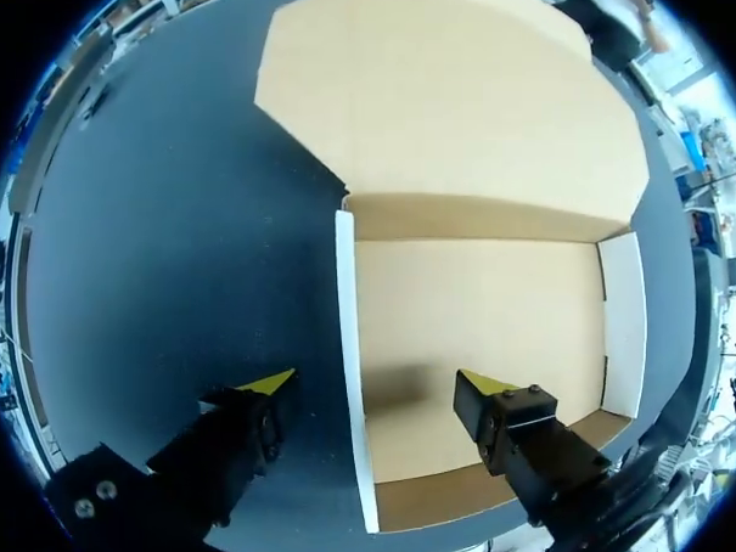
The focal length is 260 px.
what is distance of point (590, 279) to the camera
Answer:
The camera is 13.9 cm from point (590, 279).
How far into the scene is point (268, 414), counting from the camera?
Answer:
Looks like 7.3 cm.
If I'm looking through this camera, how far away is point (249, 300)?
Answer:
Its depth is about 12.1 cm.
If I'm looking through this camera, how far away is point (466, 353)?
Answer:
That's 12.8 cm.
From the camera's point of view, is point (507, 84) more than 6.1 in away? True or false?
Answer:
False
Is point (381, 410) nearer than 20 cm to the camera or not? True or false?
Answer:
True
